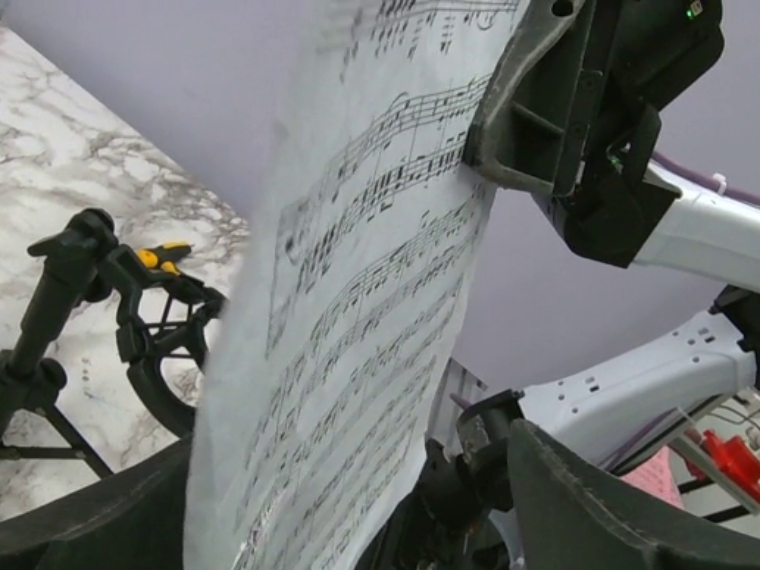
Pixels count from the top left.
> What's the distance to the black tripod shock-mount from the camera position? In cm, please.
In camera coordinates, the black tripod shock-mount has a depth of 26.6 centimeters.
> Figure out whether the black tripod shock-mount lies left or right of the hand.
The black tripod shock-mount lies to the gripper's left.
